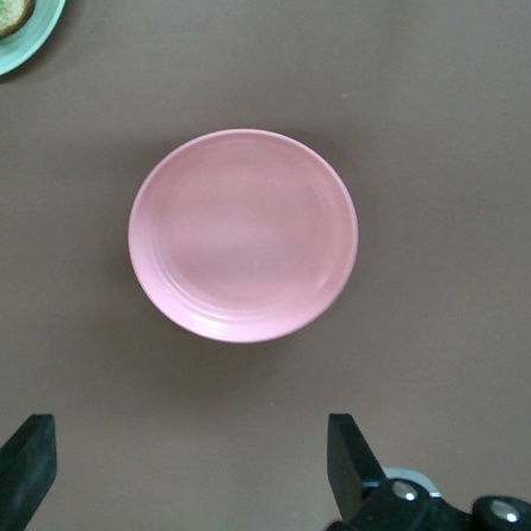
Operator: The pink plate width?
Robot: 19.8cm, roughly.
